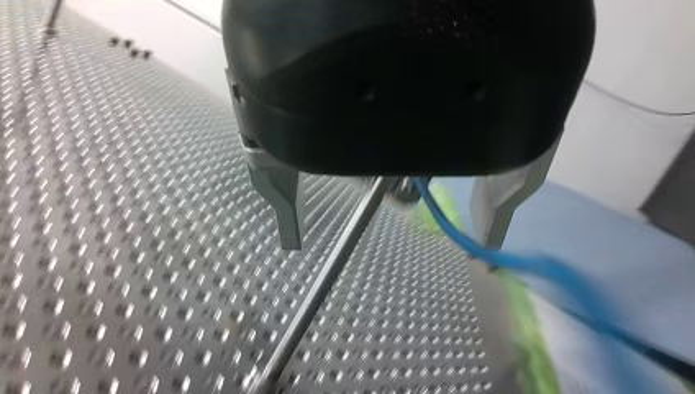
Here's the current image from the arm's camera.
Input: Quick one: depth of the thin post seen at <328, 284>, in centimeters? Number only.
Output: 21.3
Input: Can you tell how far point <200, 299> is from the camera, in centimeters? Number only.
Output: 26.0
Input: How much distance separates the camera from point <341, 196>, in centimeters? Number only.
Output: 55.5
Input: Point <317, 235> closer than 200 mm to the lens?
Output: no
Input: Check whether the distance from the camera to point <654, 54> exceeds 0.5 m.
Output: yes
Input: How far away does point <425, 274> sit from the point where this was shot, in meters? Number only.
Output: 0.469
